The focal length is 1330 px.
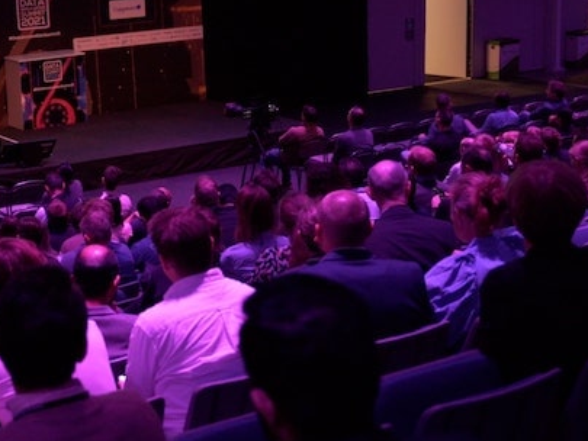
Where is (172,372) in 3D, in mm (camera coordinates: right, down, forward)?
(-369, 458, 4032)

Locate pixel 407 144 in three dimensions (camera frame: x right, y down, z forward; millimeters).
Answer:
(956, -646, 11290)

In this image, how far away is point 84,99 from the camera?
47.9ft

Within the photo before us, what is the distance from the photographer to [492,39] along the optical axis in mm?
18788

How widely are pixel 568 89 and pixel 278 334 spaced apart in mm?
16389

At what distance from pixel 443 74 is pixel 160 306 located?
1534 cm

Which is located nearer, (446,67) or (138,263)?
(138,263)

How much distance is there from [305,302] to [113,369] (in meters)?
2.73

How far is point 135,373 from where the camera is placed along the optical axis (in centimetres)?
406

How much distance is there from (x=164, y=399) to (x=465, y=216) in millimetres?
1473

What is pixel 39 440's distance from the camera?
8.76 feet

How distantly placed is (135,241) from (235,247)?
6.88 feet

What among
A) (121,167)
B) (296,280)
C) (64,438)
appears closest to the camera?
(296,280)

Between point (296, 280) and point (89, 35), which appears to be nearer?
point (296, 280)

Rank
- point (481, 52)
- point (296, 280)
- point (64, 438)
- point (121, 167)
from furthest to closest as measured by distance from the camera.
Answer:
point (481, 52) > point (121, 167) > point (64, 438) > point (296, 280)

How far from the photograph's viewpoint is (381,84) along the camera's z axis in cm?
1760

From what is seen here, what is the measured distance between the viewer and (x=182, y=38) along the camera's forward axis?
15.6 m

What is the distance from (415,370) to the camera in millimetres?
3455

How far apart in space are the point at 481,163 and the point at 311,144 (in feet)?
14.1

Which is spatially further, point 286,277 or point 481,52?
point 481,52

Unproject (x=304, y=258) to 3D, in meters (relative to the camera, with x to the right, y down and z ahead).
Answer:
(0.04, 0.15, 5.36)

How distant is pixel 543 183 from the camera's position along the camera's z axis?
360cm

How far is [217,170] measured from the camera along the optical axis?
1357 centimetres
